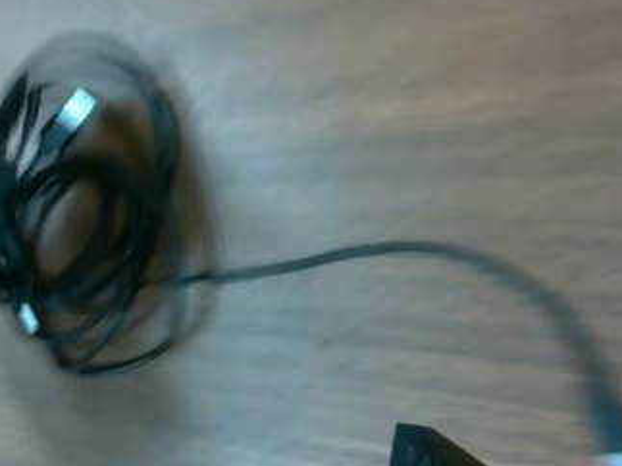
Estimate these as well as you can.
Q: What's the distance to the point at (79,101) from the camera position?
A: 28.6 centimeters
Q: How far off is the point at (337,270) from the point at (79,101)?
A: 14.8 centimeters
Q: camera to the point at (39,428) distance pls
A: 30.4 centimeters
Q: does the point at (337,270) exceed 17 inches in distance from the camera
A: Nope
